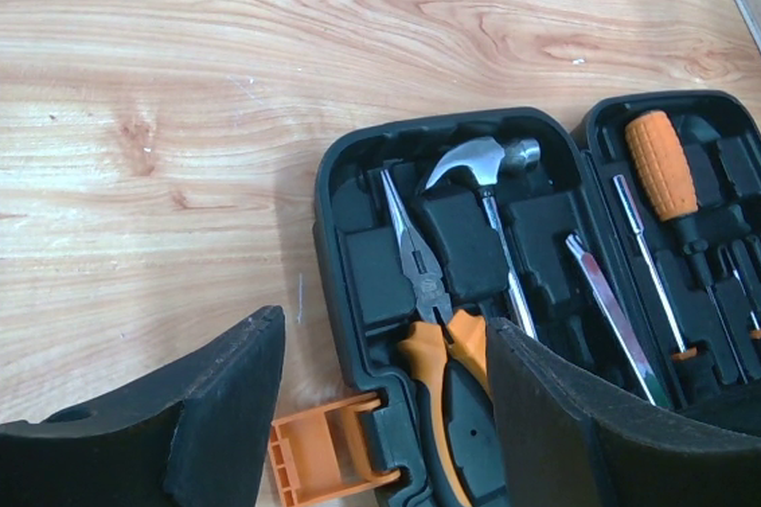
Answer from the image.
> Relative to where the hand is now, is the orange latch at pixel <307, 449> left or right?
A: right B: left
B
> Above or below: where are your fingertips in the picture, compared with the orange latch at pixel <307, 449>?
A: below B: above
B
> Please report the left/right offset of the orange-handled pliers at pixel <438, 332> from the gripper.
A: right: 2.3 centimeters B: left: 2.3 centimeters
A
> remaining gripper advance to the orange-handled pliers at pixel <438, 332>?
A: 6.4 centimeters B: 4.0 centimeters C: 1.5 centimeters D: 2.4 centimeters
B
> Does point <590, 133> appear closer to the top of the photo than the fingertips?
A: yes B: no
A
